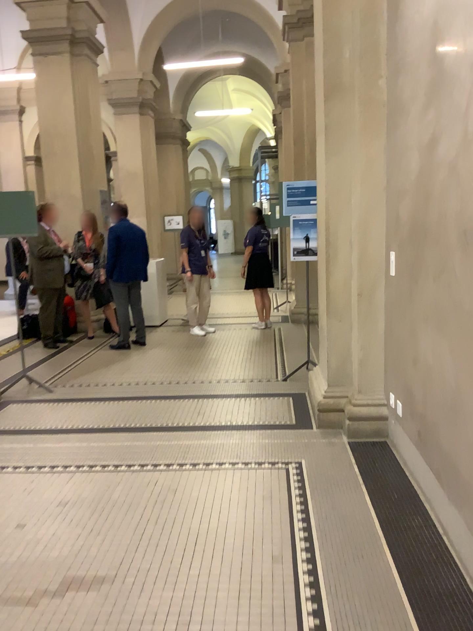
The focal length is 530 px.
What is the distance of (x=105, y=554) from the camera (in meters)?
2.33

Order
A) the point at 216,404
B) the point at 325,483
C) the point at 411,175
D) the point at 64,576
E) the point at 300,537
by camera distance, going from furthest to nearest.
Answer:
the point at 216,404 → the point at 325,483 → the point at 411,175 → the point at 300,537 → the point at 64,576

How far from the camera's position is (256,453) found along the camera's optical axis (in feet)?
10.9

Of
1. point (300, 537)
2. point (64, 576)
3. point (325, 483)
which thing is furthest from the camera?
point (325, 483)

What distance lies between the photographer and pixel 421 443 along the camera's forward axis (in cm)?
269

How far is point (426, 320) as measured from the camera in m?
2.53

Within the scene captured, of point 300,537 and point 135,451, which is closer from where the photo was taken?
point 300,537

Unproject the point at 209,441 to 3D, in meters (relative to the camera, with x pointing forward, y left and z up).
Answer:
(3.57, 0.18, -0.90)

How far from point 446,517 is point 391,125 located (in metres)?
2.08

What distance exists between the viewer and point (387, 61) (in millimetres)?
3006

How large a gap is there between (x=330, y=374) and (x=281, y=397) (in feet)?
1.95

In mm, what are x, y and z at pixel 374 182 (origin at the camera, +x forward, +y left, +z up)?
(3244, -855, 776)

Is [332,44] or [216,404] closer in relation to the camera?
[332,44]

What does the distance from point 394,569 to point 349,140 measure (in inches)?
96.0

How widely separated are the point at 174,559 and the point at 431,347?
150 centimetres

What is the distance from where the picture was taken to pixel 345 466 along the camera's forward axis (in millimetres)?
3104

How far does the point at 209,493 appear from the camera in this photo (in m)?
2.86

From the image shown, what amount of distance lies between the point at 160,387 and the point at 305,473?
198 cm

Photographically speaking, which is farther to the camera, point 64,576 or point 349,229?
point 349,229

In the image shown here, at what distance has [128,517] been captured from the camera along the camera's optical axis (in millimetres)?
2635

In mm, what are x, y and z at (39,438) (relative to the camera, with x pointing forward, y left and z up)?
(3666, 1364, -905)

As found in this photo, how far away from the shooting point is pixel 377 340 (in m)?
3.49

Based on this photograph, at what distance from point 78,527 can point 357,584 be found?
133cm
